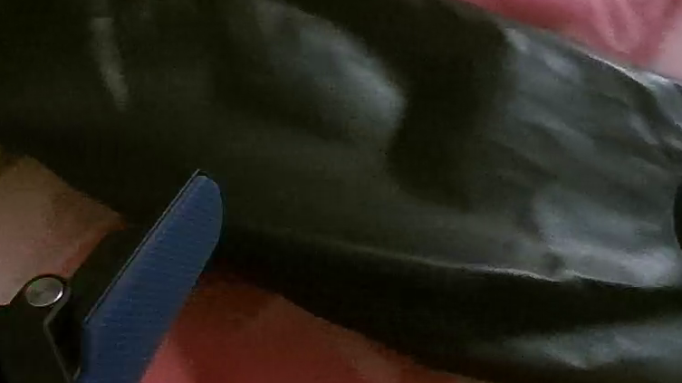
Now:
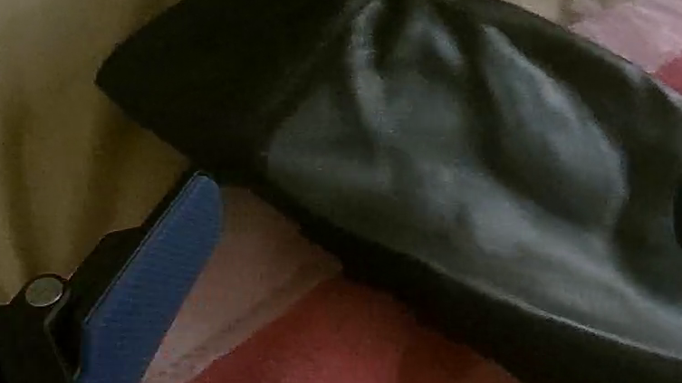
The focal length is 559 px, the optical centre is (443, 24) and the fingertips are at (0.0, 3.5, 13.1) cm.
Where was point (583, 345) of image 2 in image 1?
[382, 271]
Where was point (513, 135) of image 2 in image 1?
[269, 73]
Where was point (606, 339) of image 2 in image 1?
[403, 261]
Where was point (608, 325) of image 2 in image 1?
[401, 246]
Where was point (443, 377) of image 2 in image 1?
[231, 318]
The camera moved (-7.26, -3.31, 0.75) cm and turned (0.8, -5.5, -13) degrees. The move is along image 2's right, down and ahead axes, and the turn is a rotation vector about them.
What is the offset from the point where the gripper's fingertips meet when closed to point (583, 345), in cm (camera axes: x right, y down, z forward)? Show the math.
In image 1: (382, 271)
Lens distortion: too large to triangulate
Estimated depth ≈ 14.8 cm
Right of the camera ≈ 4.3 cm
Down from the camera ≈ 9.9 cm
Offset = (right, down, depth) - fingertips = (4.3, 9.9, 14.8) - (0.0, 3.5, 13.1) = (4.3, 6.4, 1.7) cm
Between the fingers? no
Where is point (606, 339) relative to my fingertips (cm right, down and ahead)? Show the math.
In image 1: (403, 261)
Lens distortion: too large to triangulate
Estimated depth ≈ 15.2 cm
Right of the camera ≈ 5.2 cm
Down from the camera ≈ 10.0 cm
Offset = (right, down, depth) - fingertips = (5.2, 10.0, 15.2) - (0.0, 3.5, 13.1) = (5.2, 6.5, 2.1) cm
Between the fingers? no
